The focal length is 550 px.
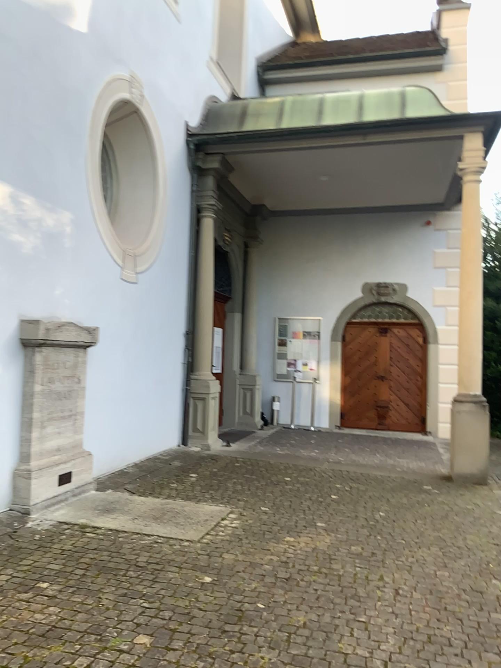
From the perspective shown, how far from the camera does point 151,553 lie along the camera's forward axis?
3830mm

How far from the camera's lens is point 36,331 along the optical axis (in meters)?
4.84

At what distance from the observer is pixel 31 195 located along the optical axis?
15.5 ft

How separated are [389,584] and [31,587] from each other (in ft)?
6.98

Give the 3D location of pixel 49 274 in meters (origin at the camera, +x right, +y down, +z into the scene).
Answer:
(-1.79, -0.47, 4.97)

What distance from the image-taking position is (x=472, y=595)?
3.32m

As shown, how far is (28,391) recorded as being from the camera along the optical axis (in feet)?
15.8

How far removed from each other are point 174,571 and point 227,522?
115cm

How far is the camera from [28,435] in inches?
189

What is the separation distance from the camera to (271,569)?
3.63 meters

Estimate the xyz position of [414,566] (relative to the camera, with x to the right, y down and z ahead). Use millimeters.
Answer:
(1126, 1630, 3771)

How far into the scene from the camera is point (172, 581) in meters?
3.35

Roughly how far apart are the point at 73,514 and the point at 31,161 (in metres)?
2.98

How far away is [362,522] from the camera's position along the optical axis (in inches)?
191

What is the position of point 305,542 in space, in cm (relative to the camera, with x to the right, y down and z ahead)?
(43, 165, 422)
